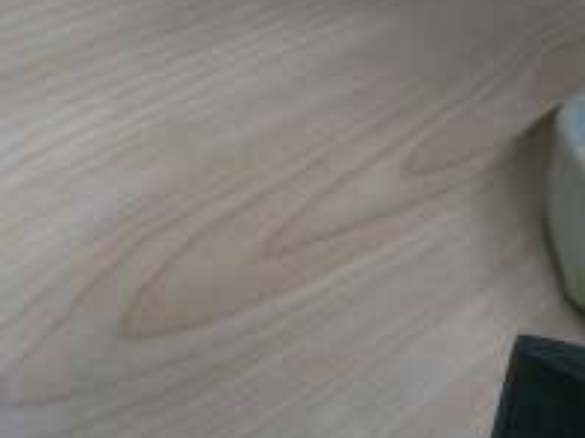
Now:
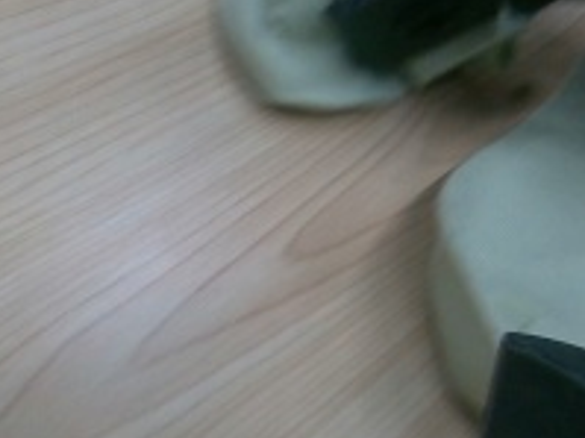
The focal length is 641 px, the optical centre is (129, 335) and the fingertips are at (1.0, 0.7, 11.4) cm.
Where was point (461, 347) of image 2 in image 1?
[579, 257]
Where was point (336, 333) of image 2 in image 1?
[455, 239]
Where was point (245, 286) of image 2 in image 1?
[365, 194]
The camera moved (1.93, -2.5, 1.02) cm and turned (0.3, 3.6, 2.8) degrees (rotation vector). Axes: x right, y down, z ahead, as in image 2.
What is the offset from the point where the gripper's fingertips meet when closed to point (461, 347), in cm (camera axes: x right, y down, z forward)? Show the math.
Same point in image 1: (579, 257)
Lens distortion: small
Without the rotation = (579, 257) rotated by (-0.3, -3.6, -2.8) degrees = (517, 243)
Disparity in y = 243 - 347 = -104 px
Pixels from centre = 243 - 335 = -92 px
Depth = (focal length × move down - pixels from centre × move ahead) / disparity = (641 × (-2.5) - (-92) × 1.02) / (-104) = (-1602.5 - (-93.84)) / (-104) = -1508.66 / (-104) = 14.5 cm
Right of the camera = (x - centre x) × depth / focal length = (461 - 129) × 14.5 / 641 = 7.5 cm
Down from the camera = (y - centre y) × depth / focal length = (347 - 335) × 14.5 / 641 = 0.3 cm
From the fingertips = (right, down, depth) - fingertips = (7.5, 0.3, 14.5) - (1.0, 0.7, 11.4) = (6.5, -0.4, 3.1) cm
If I closed now, would that point be between the fingertips? no
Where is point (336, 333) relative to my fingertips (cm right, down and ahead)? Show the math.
Same point in image 1: (455, 239)
Lens distortion: small
Without the rotation = (455, 239) rotated by (-0.3, -3.6, -2.8) degrees = (401, 231)
Disparity in y = 231 - 333 = -102 px
Pixels from centre = 231 - 335 = -104 px
Depth = (focal length × move down - pixels from centre × move ahead) / disparity = (641 × (-2.5) - (-104) × 1.02) / (-102) = (-1602.5 - (-106.08)) / (-102) = -1496.42 / (-102) = 14.7 cm
Right of the camera = (x - centre x) × depth / focal length = (336 - 129) × 14.7 / 641 = 4.7 cm
Down from the camera = (y - centre y) × depth / focal length = (333 - 335) × 14.7 / 641 = 0.0 cm
From the fingertips = (right, down, depth) - fingertips = (4.7, 0.0, 14.7) - (1.0, 0.7, 11.4) = (3.7, -0.7, 3.3) cm
If I closed now, would that point be between the fingertips? no
